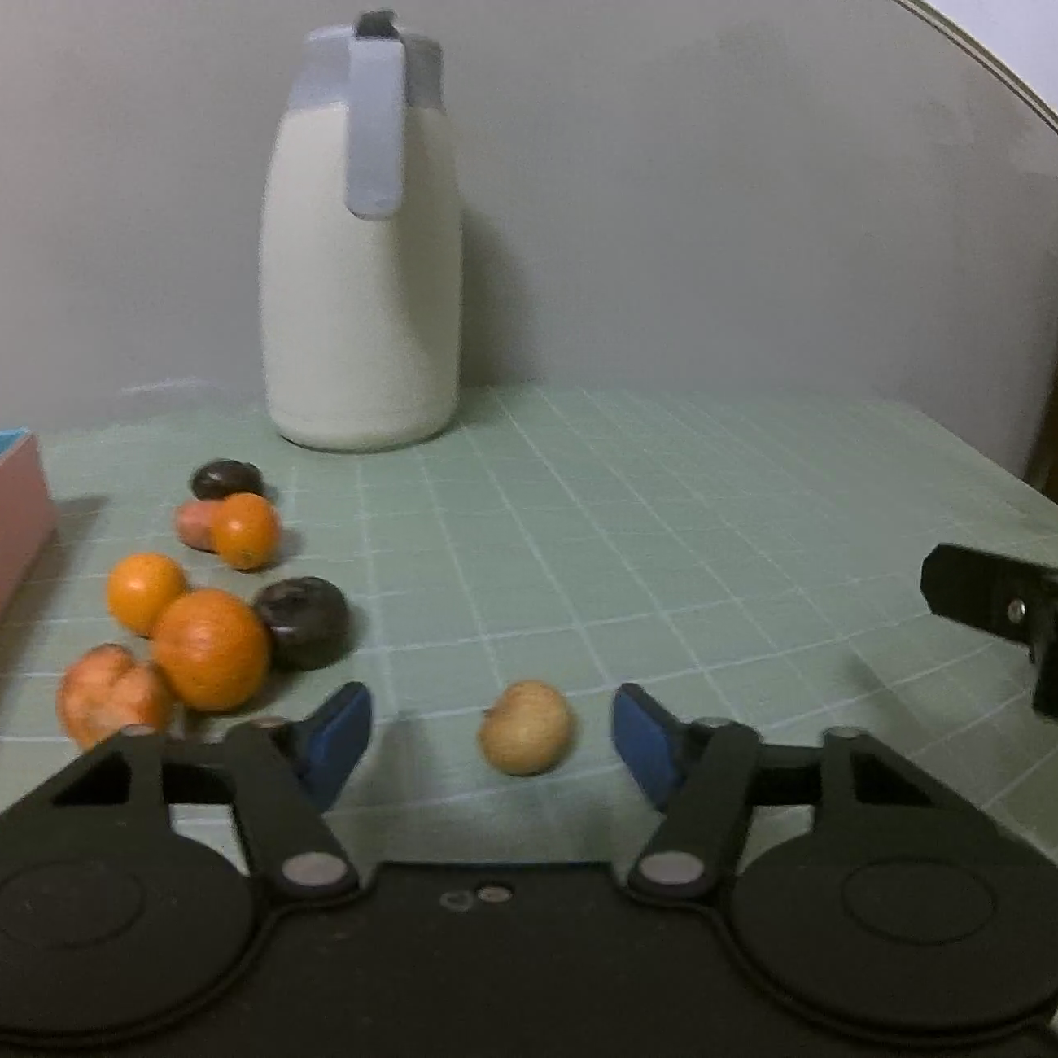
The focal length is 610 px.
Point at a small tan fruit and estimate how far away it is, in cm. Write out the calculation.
Location: (527, 727)
Endpoints: (496, 770), (560, 692)
Size in the image = √((560 - 496)² + (770 - 692)²) = 101 px
Actual size ≈ 2.8 cm
Depth = focal length × actual size / size in the image = 610 × 2.8 / 101 = 16.9 cm
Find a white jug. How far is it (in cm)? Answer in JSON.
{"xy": [365, 277], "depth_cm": 30.2}
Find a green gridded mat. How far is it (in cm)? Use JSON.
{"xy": [674, 530], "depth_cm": 30.1}
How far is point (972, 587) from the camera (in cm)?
11.4
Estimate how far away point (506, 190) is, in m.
0.433
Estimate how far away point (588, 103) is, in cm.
40.3
